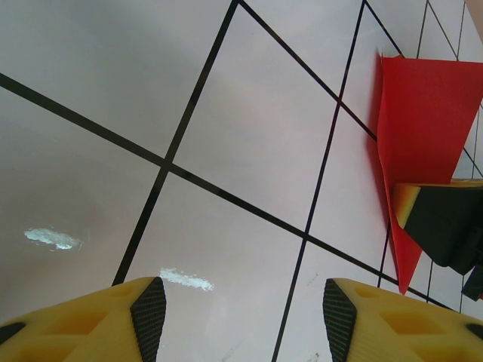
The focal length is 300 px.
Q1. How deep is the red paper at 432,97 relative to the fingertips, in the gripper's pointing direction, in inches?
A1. 6.8 in.

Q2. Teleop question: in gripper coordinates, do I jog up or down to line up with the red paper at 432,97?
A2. Up.

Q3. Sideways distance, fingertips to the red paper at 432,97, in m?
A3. 0.150 m to the right.

